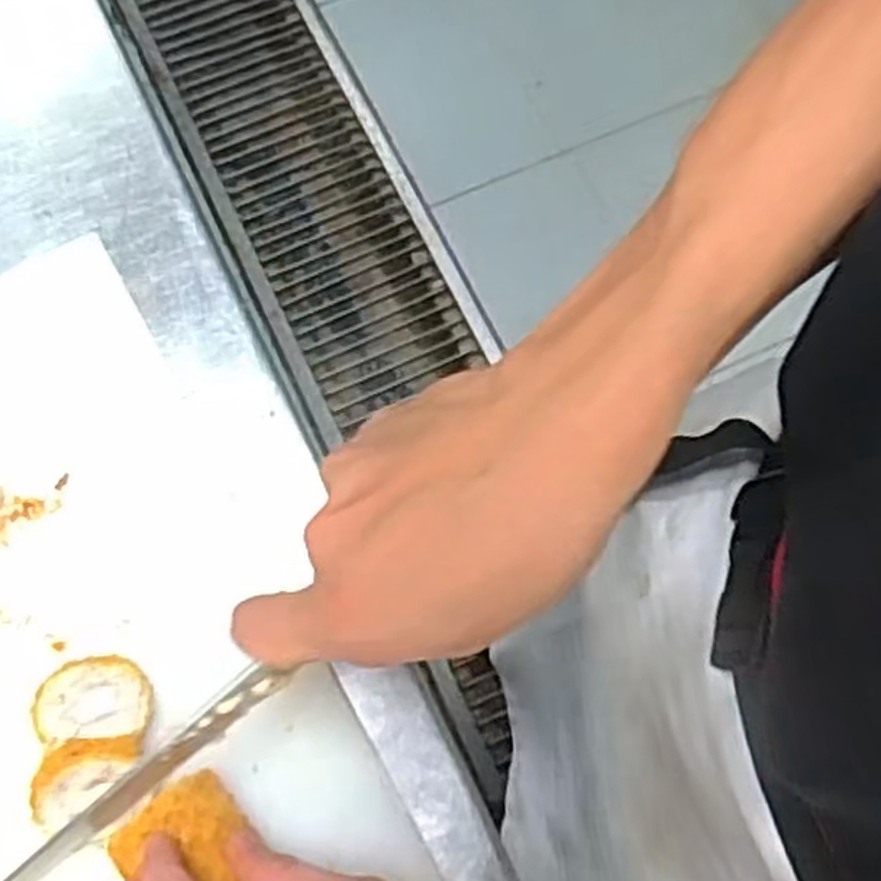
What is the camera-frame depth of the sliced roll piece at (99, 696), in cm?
42.9
